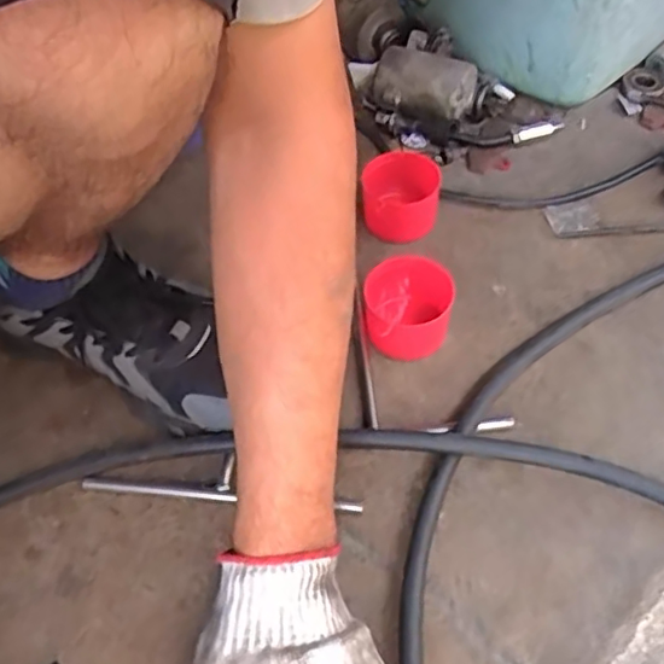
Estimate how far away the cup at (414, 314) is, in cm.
53.8
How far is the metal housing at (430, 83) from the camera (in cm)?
67.2
